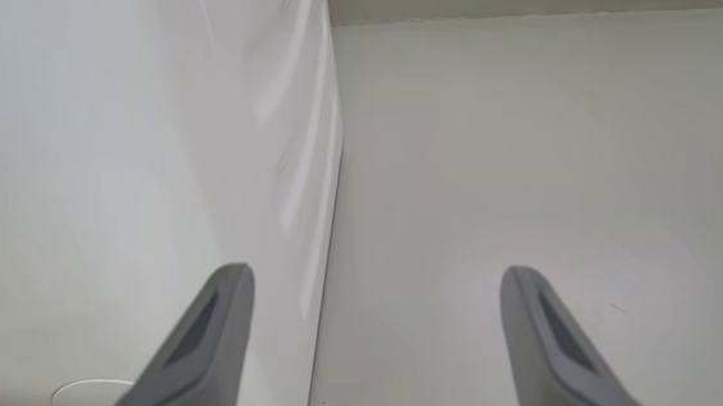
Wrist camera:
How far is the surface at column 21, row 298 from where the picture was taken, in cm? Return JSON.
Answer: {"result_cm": 34.3}
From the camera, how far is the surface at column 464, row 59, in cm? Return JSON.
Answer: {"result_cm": 95.1}
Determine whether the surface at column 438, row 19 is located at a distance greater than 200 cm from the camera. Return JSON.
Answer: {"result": false}
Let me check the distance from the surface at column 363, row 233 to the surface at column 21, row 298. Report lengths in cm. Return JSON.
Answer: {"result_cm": 39.1}
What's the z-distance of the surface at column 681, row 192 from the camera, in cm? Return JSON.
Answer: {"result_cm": 68.7}
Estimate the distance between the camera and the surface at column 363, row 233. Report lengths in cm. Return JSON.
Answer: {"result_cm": 68.3}
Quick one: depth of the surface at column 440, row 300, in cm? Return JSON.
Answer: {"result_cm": 60.0}
